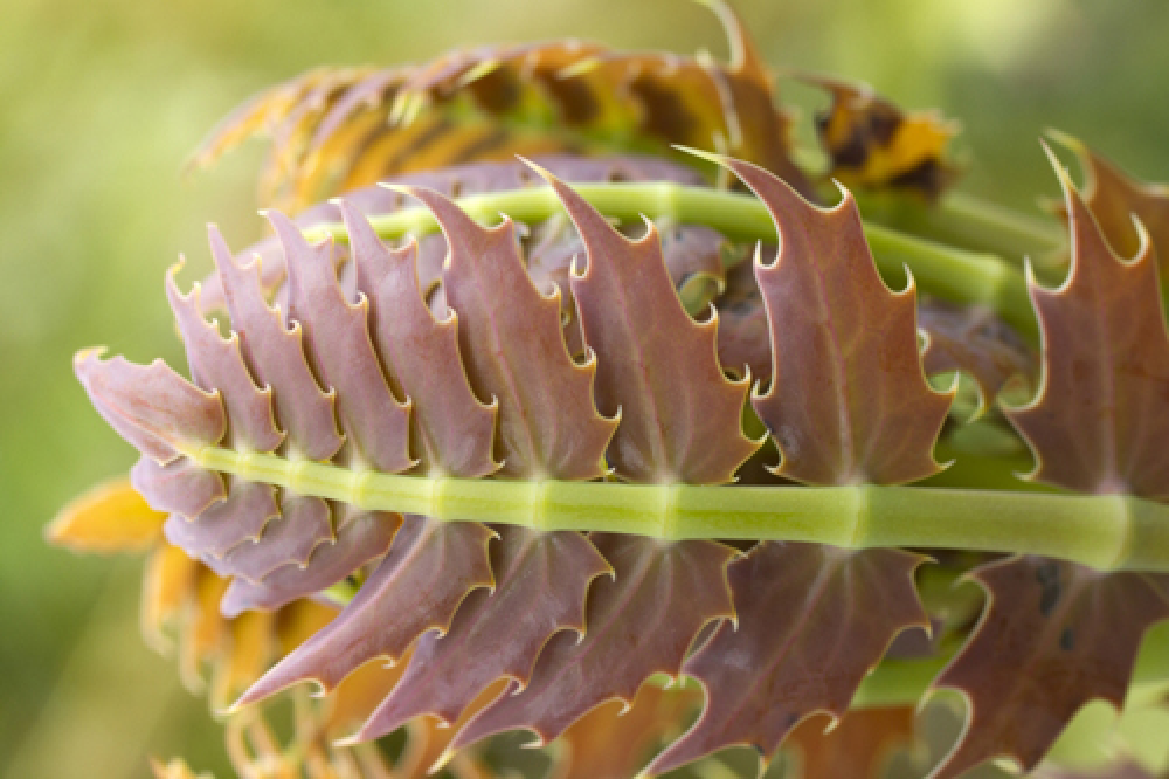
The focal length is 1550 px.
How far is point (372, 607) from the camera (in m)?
0.18
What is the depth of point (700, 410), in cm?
18.1
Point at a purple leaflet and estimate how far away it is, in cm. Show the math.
Location: (840, 349)
Edges: (775, 176), (880, 483)
Apparent size = sqrt((880 - 775)**2 + (483 - 176)**2) = 324 px
Actual size ~ 3.8 cm
Distance from the camera = focal length * actual size / apparent size = 1550 * 3.8 / 324 = 18.2 cm
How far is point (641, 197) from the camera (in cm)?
20.4
